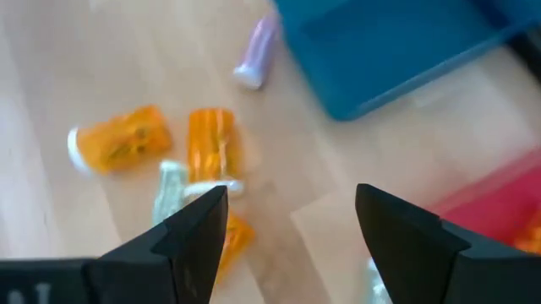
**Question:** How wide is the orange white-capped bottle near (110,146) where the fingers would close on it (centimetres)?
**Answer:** 4.4 cm

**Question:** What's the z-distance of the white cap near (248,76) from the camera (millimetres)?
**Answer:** 248 mm

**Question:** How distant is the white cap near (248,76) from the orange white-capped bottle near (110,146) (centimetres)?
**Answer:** 13.2 cm

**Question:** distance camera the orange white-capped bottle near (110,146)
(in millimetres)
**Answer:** 221 mm

